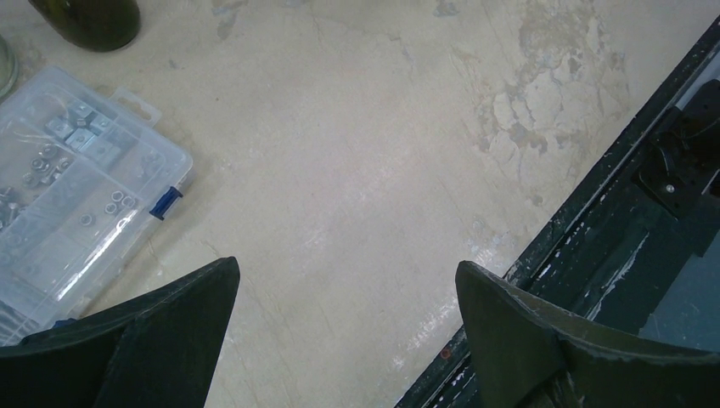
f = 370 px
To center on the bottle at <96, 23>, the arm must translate left.
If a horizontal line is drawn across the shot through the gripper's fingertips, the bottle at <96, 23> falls above it.
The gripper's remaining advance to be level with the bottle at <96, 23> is 23.9 cm.
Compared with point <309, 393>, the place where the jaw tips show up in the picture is higher.
